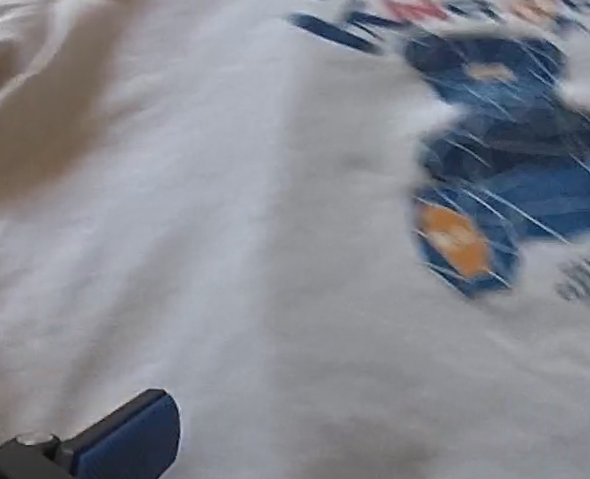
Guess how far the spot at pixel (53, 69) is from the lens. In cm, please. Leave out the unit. 23.4
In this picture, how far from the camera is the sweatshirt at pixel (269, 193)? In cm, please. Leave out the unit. 20.7
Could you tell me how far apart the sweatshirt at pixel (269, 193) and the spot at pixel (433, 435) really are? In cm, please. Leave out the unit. 9.0
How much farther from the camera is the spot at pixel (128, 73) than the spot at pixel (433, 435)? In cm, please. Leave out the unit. 8.2
